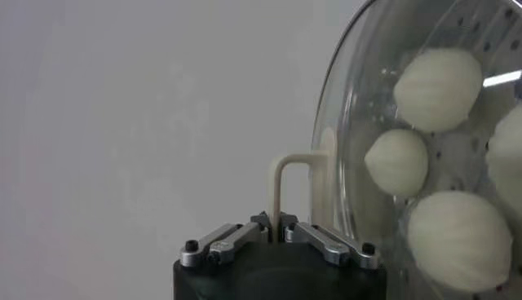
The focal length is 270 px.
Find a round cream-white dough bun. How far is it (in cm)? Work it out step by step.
Location: (439, 83)
Edges: (404, 72), (472, 105)
Size in the image = sqrt((472 - 404)**2 + (105 - 72)**2) = 76 px
Actual size ~ 6.1 cm
Depth = focal length * actual size / size in the image = 270 * 6.1 / 76 = 21.7 cm
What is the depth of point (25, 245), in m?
0.50
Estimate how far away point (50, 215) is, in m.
0.50
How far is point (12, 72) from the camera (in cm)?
48.8
